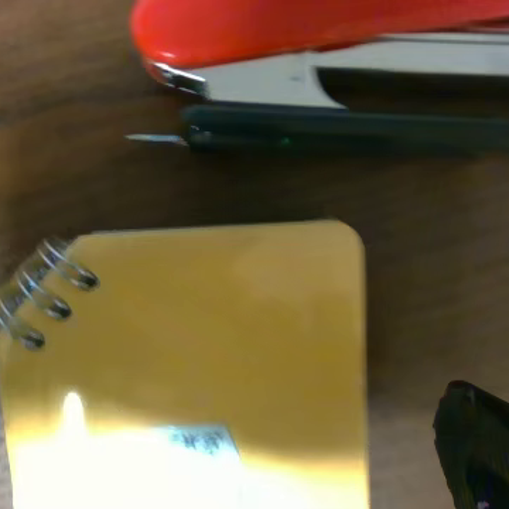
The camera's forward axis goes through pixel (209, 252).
vector from the fingertips to the yellow spiral notebook, camera axes (x right, y down, z forward), in millimetres?
(-6, -16, 2)

How far and in which direction is the red stapler from the gripper's fingertips? Give it as x, y, z in millimetres using camera axes x right, y down, z forward.
(6, -72, -10)

